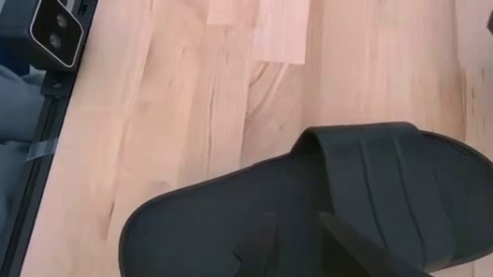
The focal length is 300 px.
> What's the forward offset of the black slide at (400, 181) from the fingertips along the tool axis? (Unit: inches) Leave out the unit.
2.9
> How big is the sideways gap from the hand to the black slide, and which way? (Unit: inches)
2.6 right
